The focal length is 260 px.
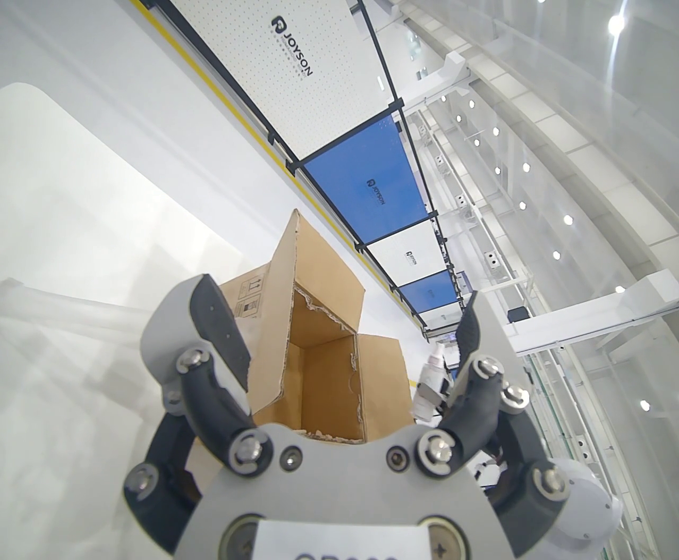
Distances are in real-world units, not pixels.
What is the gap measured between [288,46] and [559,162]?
226.64 inches

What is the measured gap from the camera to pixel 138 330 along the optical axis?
0.35 metres

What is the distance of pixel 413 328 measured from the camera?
4596mm

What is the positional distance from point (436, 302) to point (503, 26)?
5.83 m

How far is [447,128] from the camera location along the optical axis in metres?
6.92

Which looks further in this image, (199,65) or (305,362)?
(199,65)

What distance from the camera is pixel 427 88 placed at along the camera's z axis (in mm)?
5557

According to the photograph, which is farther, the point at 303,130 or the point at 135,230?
the point at 303,130

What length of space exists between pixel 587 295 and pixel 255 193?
6521mm

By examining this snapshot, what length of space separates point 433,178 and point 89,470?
7.46 m

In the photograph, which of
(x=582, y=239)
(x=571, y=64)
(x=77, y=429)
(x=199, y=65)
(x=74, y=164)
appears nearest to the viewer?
(x=77, y=429)

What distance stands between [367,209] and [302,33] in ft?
5.19

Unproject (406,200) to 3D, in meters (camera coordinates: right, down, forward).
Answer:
(0.741, -0.875, 2.774)

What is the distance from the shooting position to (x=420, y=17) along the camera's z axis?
20.370 ft

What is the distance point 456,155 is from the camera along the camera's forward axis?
6.82m

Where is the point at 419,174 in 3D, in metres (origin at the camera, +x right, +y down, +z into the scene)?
(0.812, -1.073, 2.547)

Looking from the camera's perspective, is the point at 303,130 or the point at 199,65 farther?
the point at 303,130

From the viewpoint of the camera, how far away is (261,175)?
74.84 inches

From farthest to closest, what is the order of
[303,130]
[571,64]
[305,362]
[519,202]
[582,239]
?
[519,202] → [582,239] → [571,64] → [303,130] → [305,362]

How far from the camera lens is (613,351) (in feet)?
15.22

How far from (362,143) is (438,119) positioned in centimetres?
631.4

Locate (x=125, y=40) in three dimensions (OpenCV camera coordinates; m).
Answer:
(-1.110, -1.238, 1.186)

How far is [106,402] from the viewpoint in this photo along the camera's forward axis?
293 millimetres
